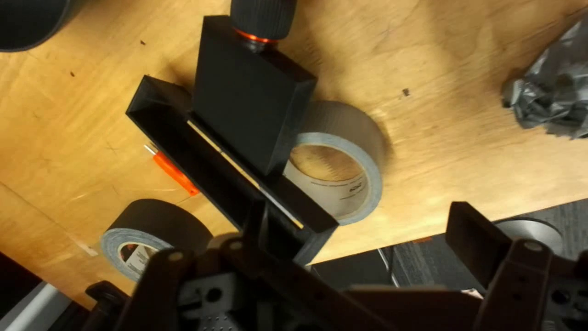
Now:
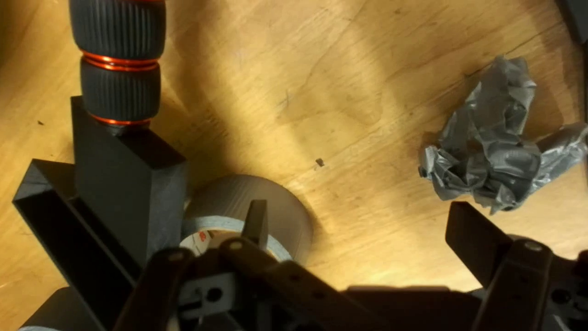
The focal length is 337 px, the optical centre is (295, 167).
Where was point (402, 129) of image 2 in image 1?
[491, 64]
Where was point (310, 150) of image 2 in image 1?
[399, 80]
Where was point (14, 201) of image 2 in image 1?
[128, 113]
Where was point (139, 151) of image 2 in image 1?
[278, 67]
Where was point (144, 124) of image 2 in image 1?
[275, 44]
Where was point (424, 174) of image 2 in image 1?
[507, 106]
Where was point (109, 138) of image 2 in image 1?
[247, 54]
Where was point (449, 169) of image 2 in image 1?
[534, 101]
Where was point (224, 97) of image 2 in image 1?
[327, 25]
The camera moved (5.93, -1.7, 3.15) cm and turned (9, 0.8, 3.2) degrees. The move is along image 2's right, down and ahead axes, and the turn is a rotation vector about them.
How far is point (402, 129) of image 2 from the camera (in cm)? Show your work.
Same point in image 1: (491, 64)
Lens distortion: small
Corrected for the turn = (491, 64) rotated by (-9, -0.8, -3.2) degrees = (473, 110)
Shift in x = 473 − 402 = 71 px
Pixels from centre = 473 − 295 = 178 px
Depth = (focal length × move right − pixels from centre × move ahead) ÷ shift = (337 × 5.93 − 178 × 3.15) ÷ 71 = (1998.41 − 560.7) ÷ 71 = 1437.71 ÷ 71 = 20.2 cm
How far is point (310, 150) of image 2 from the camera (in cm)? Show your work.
Same point in image 1: (399, 80)
Lens distortion: small
Corrected for the turn = (399, 80) rotated by (-9, -0.8, -3.2) degrees = (388, 130)
Shift in x = 388 − 310 = 78 px
Pixels from centre = 388 − 295 = 93 px
Depth = (focal length × move right − pixels from centre × move ahead) ÷ shift = (337 × 5.93 − 93 × 3.15) ÷ 78 = (1998.41 − 292.95) ÷ 78 = 1705.46 ÷ 78 = 21.9 cm
